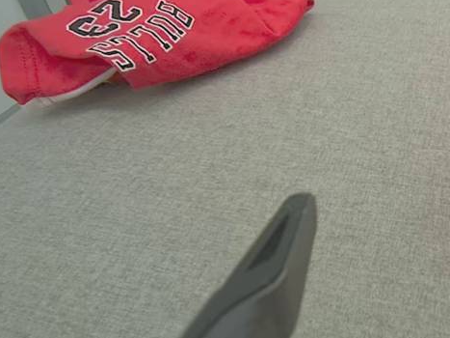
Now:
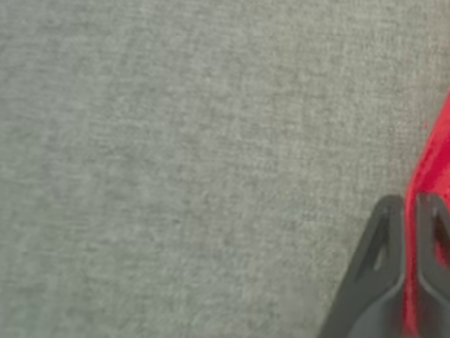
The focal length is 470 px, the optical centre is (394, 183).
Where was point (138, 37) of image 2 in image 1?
[380, 247]
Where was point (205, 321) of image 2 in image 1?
out of view
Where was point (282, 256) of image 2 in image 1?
out of view
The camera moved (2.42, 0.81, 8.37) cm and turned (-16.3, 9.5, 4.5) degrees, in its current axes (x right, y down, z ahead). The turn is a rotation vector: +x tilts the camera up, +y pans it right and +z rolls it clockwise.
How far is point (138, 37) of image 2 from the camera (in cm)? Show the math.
Same point in image 1: (380, 247)
Lens distortion: small
Corrected for the turn = (380, 247) rotated by (16.3, -9.5, -4.5) degrees = (300, 116)
Parallax in x = 300 − 138 = 162 px
Pixels from centre = 300 − 394 = -94 px
Depth = (focal length × move right − pixels from centre × move ahead) / parallax = (470 × 2.42 − (-94) × 8.37) / 162 = (1137.4 − (-786.78)) / 162 = 1924.18 / 162 = 11.9 cm
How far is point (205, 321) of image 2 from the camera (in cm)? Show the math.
Same point in image 1: out of view, so can't triangulate
Depth ≈ 9.2 cm
